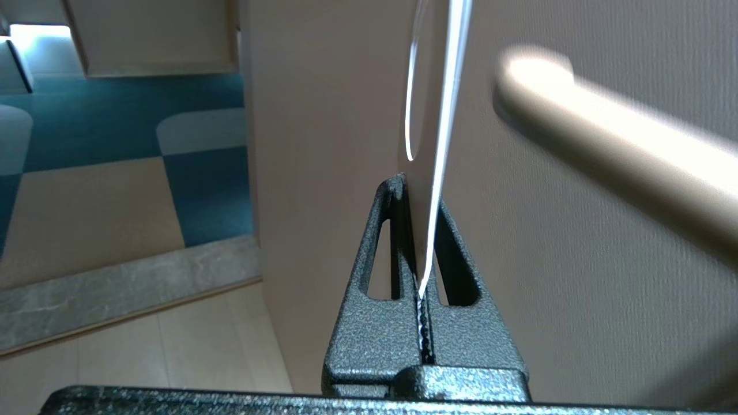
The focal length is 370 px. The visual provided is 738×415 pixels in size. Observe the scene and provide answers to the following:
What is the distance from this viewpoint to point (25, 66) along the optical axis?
2.18m

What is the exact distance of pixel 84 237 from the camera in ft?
4.38

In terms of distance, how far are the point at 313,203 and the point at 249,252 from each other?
93.6 centimetres

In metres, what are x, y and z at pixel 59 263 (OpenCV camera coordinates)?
(-1.023, 0.187, 1.230)

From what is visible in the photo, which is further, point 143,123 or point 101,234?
point 143,123

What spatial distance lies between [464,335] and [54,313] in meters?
1.40

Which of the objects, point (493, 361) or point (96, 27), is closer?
point (493, 361)

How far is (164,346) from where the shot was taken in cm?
106.3

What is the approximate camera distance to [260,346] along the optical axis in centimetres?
110.2

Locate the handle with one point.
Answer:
[605, 144]

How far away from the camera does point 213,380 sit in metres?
1.01

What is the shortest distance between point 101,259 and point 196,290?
0.37 metres

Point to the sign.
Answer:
(429, 173)

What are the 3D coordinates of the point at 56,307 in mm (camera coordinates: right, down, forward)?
(-916, 295, 1093)

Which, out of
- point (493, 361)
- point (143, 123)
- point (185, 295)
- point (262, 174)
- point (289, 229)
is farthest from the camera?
point (143, 123)

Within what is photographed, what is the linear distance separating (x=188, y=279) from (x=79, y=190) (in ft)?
2.38

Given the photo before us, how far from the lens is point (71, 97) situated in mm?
2175

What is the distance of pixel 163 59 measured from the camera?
256.3cm

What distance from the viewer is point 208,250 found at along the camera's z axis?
1.36 m
